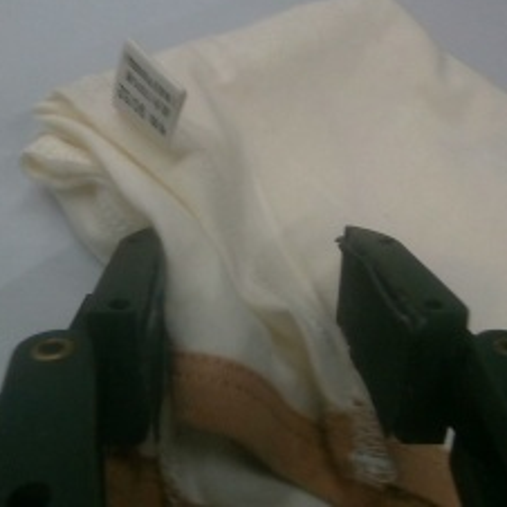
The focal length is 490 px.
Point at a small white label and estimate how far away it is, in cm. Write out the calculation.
Location: (146, 95)
Endpoints: (119, 68), (176, 122)
Size in the image = √((176 - 119)² + (122 - 68)²) = 79 px
True size ≈ 1.5 cm
Depth = focal length · true size / size in the image = 490 · 1.5 / 79 = 9.3 cm
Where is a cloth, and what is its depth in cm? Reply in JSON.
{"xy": [346, 131], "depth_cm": 13.6}
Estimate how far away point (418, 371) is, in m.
0.07
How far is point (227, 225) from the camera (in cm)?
9.5
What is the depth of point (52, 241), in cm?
11.2
